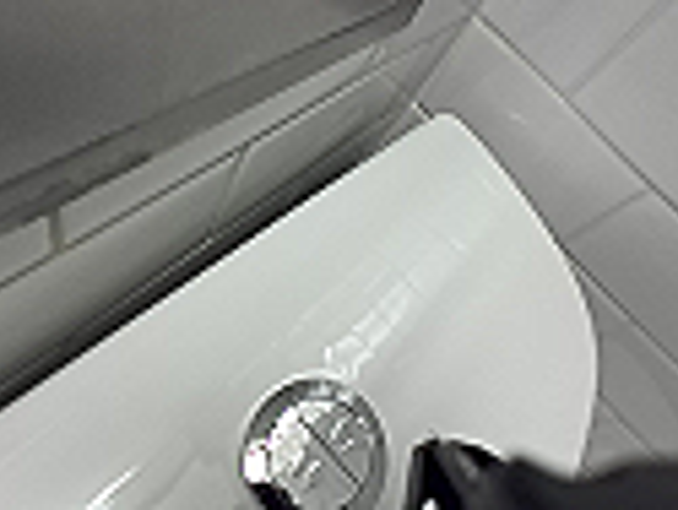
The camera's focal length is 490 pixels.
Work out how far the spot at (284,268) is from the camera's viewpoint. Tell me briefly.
0.226 meters.
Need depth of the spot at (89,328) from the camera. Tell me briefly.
The depth is 0.217 meters.
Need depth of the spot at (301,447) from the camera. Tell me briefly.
0.189 meters.
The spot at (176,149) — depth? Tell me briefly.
Roughly 0.152 meters.
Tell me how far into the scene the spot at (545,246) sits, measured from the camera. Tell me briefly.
It's 0.301 meters away.
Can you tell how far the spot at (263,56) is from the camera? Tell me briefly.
Approximately 0.145 meters.
